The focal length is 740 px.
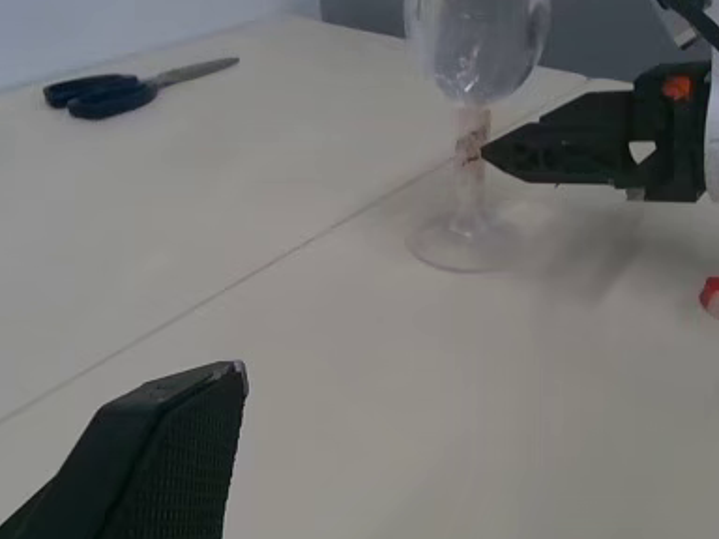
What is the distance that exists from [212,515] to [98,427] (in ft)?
0.064

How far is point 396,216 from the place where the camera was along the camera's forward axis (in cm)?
43.5

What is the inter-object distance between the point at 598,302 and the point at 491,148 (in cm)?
9.1

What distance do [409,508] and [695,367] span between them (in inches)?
5.75

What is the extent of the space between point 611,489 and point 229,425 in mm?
196

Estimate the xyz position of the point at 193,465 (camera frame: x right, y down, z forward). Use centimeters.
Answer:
(-1.9, 2.2, 8.4)

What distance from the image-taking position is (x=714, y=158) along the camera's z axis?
30.0cm

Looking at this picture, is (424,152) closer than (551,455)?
No

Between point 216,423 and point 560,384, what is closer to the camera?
point 216,423

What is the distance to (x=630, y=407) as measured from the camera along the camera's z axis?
28.8 cm

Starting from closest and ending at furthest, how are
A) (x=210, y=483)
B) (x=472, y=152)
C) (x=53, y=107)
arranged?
1. (x=210, y=483)
2. (x=472, y=152)
3. (x=53, y=107)

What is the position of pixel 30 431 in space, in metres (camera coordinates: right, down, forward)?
(-0.126, 0.063, 0.292)

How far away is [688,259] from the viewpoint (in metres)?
0.380

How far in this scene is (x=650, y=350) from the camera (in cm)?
31.8

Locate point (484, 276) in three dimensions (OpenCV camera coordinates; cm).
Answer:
(6.4, 0.4, 37.7)

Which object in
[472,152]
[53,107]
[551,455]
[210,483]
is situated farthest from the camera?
[53,107]

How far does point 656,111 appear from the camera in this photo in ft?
1.031

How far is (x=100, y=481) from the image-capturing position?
69mm

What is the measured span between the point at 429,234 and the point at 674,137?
14.7 centimetres

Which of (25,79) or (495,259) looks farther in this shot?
(25,79)

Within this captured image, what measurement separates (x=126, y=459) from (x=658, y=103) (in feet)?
0.983

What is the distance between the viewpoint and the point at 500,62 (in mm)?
341

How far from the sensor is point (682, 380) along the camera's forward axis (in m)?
0.299
